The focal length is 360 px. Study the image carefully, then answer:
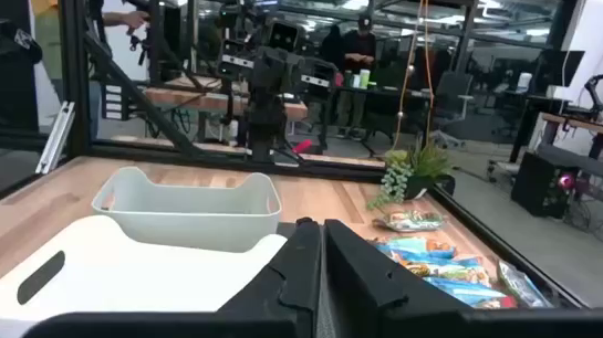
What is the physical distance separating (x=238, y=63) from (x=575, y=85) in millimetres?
4280

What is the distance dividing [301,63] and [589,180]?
136.57 inches

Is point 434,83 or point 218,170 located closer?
point 218,170

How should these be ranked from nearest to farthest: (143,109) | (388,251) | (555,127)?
(388,251)
(143,109)
(555,127)

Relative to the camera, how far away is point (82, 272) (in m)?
0.316

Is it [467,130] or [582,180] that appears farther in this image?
[467,130]

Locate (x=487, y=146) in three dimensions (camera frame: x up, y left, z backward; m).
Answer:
(0.304, -2.493, -4.881)

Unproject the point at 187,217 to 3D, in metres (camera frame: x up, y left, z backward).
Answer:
(-0.047, 0.112, -0.351)

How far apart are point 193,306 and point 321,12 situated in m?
4.895

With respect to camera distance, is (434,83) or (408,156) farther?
(434,83)

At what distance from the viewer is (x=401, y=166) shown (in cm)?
69.6

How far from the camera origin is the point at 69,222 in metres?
0.463

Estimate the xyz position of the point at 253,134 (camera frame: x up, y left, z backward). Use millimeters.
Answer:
(72, 98, -744)

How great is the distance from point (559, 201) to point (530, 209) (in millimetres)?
223

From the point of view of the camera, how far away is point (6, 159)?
668 millimetres

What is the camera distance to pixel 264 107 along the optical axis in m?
0.710

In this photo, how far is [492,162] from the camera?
434.0cm

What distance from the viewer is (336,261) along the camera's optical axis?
0.087 meters

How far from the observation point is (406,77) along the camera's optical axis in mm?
4461

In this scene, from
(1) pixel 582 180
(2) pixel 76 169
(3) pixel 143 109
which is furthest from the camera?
(1) pixel 582 180

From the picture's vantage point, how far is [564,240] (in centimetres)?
273.5

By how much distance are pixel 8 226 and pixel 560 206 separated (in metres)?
3.715

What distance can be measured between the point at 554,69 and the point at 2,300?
177.24 inches
